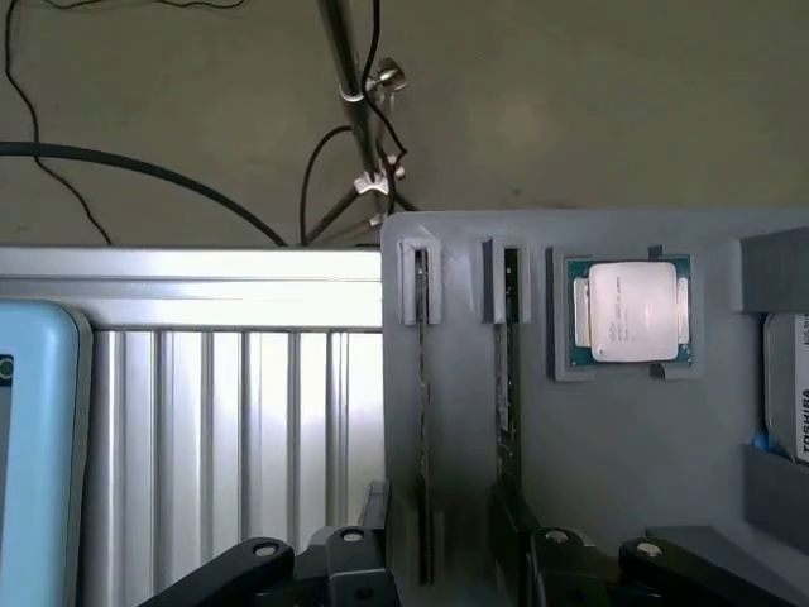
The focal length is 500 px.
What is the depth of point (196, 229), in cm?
106.9
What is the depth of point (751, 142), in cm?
108.9
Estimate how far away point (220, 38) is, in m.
1.079
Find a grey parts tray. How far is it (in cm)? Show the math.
Location: (627, 449)
Edge pixels: (386, 408), (760, 406)
Apparent span = sqrt((760 - 386)^2 + (408 - 406)^2) = 374 px
Actual span ≈ 16.9 cm
Depth = focal length * actual span / apparent span = 500 * 16.9 / 374 = 22.6 cm
